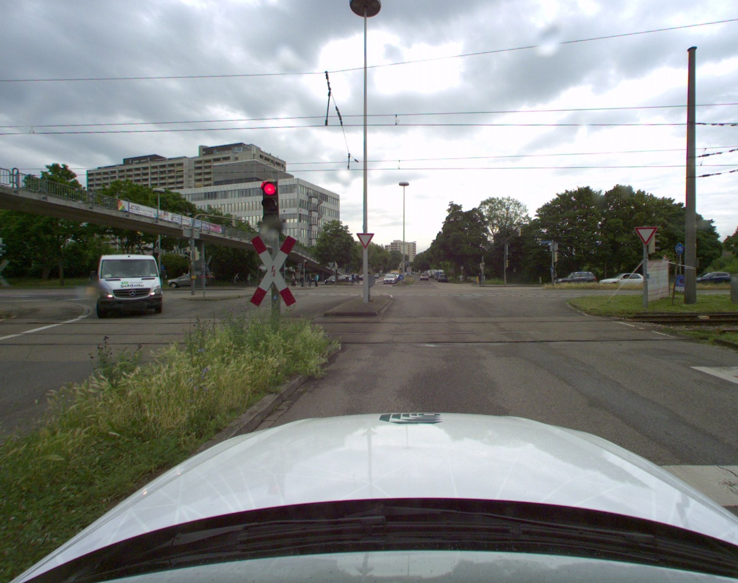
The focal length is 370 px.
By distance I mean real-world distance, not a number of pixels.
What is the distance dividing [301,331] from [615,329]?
8355mm

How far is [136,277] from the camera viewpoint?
1534 cm

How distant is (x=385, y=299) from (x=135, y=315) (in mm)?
10410

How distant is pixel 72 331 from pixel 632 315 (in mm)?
17474

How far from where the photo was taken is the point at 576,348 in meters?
7.13

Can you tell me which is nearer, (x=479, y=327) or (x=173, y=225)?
(x=479, y=327)

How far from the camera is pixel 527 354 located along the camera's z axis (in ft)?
22.1

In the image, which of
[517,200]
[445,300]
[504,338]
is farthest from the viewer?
[517,200]

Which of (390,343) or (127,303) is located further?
(127,303)

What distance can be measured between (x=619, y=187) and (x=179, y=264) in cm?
6962

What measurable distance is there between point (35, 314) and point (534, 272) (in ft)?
187

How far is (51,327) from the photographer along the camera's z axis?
1227 centimetres

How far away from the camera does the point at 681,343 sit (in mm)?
7316

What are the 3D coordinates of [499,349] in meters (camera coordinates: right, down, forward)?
(2.66, 1.14, 7.33)

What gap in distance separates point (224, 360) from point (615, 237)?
56.2 metres

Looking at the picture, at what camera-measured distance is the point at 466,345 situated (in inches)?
305

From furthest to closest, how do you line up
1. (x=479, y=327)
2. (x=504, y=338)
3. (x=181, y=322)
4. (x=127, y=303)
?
(x=127, y=303) → (x=181, y=322) → (x=479, y=327) → (x=504, y=338)

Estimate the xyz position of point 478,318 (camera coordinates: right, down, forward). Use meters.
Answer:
(3.77, 0.89, 12.39)

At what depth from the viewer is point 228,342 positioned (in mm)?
5505

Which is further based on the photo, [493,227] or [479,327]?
[493,227]

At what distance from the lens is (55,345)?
29.9 ft

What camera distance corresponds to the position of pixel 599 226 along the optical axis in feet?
168

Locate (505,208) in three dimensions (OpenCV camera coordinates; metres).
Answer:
(24.28, -14.45, 62.74)
